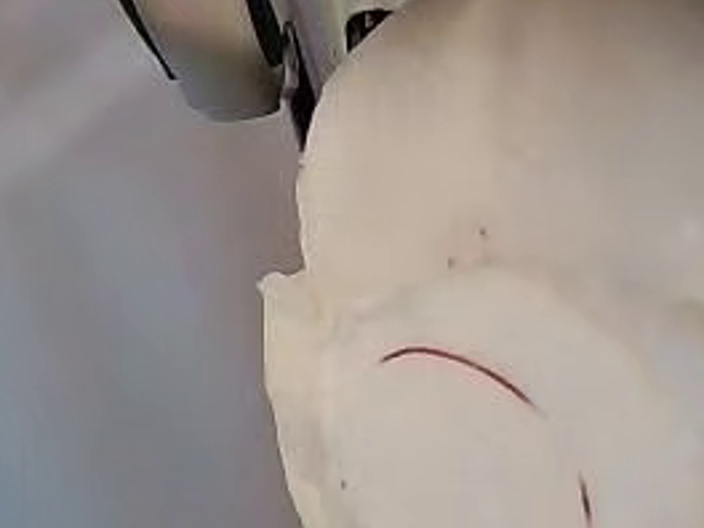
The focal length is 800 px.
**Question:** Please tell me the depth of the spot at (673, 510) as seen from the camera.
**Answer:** 7 cm

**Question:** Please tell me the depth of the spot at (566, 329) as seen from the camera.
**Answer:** 7 cm

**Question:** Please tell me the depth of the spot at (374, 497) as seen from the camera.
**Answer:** 9 cm

